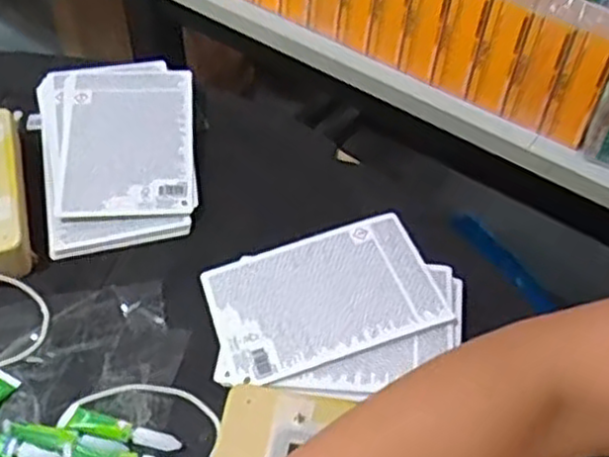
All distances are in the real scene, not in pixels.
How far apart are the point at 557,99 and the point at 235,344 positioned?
36.3cm

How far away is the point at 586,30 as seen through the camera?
1.994 feet

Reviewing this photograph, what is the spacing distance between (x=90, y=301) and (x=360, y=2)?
15.50 inches

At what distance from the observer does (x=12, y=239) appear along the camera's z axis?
0.567 metres

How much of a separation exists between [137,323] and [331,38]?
384 mm

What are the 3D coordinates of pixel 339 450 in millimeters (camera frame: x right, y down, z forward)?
(16, 103, 350)

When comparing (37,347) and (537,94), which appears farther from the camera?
(537,94)

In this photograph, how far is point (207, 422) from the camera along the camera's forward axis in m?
0.519

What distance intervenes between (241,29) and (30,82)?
241 millimetres

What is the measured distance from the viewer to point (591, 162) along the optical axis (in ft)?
2.179

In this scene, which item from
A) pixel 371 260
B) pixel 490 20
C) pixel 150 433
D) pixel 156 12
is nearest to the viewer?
pixel 150 433

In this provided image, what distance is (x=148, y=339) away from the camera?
1.828ft

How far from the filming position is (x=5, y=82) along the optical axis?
72.9 centimetres

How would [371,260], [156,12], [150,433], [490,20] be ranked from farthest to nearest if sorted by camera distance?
[156,12] > [490,20] > [371,260] > [150,433]

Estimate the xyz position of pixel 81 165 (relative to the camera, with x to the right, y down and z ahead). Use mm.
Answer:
(-194, -55, 638)

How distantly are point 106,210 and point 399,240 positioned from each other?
24.6 cm

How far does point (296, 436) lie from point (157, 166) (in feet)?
0.916

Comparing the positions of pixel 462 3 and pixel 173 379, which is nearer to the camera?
pixel 173 379

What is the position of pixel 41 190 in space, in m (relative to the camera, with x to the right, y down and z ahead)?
(-0.231, -0.034, 0.645)

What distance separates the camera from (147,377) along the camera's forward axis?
21.19 inches

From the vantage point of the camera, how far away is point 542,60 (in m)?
0.652

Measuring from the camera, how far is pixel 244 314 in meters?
0.561

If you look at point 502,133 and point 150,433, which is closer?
point 150,433
